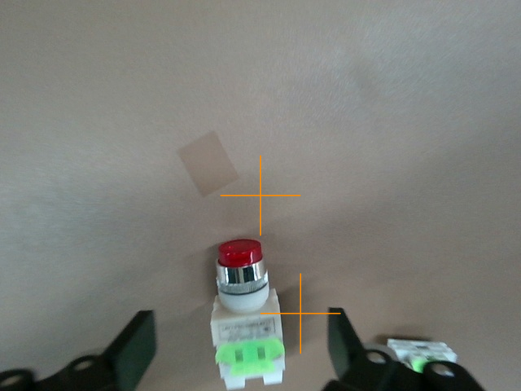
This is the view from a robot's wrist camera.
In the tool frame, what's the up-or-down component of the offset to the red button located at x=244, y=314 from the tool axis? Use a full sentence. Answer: The TCP, moving up or down in the tool frame to center on the red button located at x=244, y=314, needs to go 0.003 metres up.
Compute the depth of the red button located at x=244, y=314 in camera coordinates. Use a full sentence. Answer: The red button located at x=244, y=314 has a depth from the camera of 0.163 metres.
